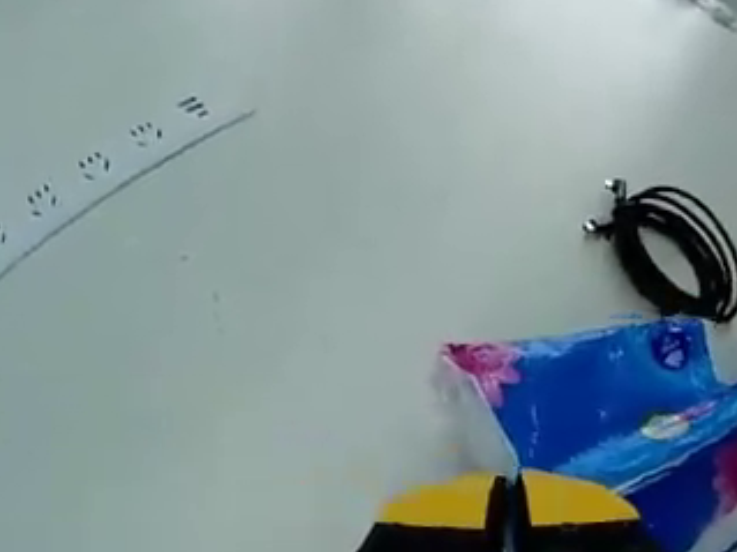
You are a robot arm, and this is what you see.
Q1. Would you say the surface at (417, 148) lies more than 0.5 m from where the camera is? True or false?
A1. false

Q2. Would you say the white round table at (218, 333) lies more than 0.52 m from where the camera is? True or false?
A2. false

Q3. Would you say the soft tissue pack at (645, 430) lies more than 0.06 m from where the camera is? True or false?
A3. true

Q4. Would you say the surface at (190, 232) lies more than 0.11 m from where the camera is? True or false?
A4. true

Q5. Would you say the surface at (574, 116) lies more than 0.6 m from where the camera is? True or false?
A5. false

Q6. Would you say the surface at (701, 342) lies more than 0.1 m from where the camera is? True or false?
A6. true

